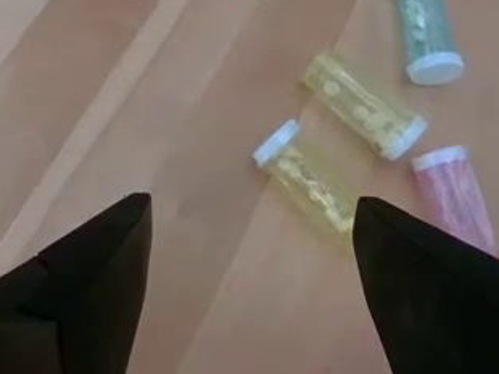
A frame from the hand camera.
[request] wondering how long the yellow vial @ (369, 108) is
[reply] 6.1 cm
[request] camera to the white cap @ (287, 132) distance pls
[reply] 23.7 cm
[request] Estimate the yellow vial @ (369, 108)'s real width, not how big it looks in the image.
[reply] 2.4 cm
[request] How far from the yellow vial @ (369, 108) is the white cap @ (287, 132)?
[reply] 4.8 cm
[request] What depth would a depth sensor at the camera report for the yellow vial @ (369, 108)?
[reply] 25.4 cm
